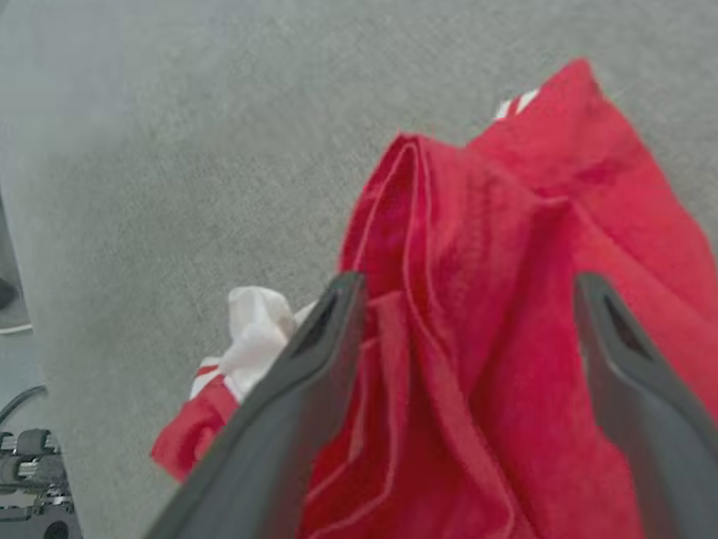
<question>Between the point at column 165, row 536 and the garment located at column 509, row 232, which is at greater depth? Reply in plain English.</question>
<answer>The garment located at column 509, row 232 sits farther back.</answer>
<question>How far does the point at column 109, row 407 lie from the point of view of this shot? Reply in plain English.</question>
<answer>8.7 inches.</answer>
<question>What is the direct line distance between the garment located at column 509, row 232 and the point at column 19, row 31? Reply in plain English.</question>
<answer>Straight line: 14.3 inches.</answer>
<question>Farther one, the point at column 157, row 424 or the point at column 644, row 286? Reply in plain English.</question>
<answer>The more distant is the point at column 157, row 424.</answer>
